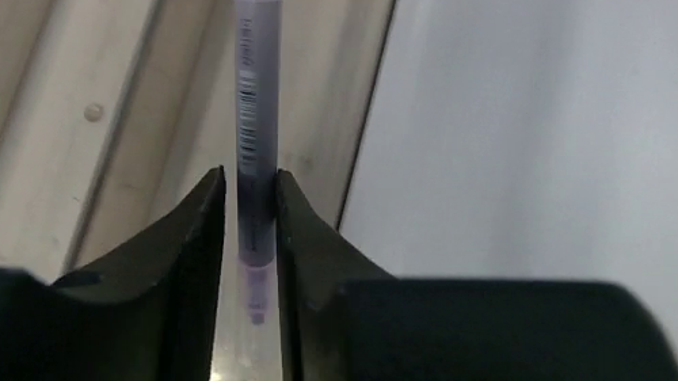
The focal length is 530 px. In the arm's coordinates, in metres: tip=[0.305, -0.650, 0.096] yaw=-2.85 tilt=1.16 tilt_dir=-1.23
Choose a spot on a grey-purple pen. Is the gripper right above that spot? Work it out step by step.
Grey-purple pen: at (258, 101)
Spot straight below the gripper: (249, 179)
Error right in the picture ≈ 0.008 m
Error up in the picture ≈ 0.012 m
Picture right, in the arm's axes = (cos(yaw), sin(yaw)) = (cos(-2.85), sin(-2.85)) = (-0.958, -0.287)
Picture up, in the arm's axes = (-sin(yaw), cos(yaw)) = (0.287, -0.958)
Move = error right × picture right + error up × picture up = 0.008 × (-0.958, -0.287) + 0.012 × (0.287, -0.958) = (-0.004, -0.014) m
Target = tip + move = (0.305, -0.650) + (-0.004, -0.014) = (0.301, -0.664) m
Length of the move = √((-0.004)² + (-0.014)²) = 0.015 m
Lined up (within 0.02 m)? 0.015 < 0.02, so yes
